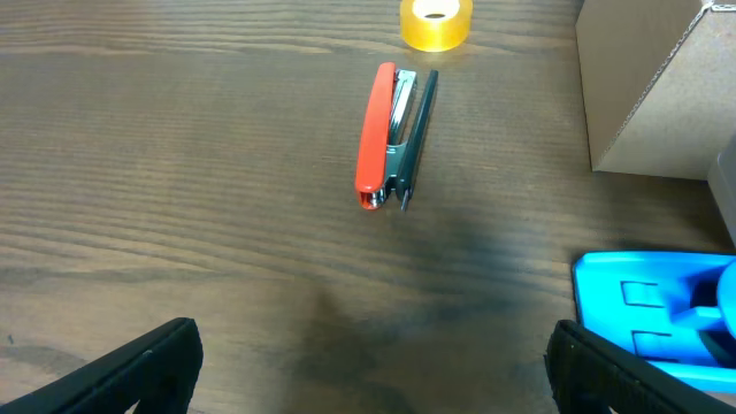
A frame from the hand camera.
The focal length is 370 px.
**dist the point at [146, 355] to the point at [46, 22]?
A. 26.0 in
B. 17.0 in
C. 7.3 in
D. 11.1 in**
B. 17.0 in

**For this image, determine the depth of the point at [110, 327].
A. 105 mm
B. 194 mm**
B. 194 mm

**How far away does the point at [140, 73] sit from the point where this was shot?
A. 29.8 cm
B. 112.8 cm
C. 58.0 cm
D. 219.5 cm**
A. 29.8 cm

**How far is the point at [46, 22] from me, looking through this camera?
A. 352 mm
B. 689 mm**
A. 352 mm

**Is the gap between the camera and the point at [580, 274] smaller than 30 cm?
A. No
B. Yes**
B. Yes

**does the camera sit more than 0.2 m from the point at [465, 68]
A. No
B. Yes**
B. Yes

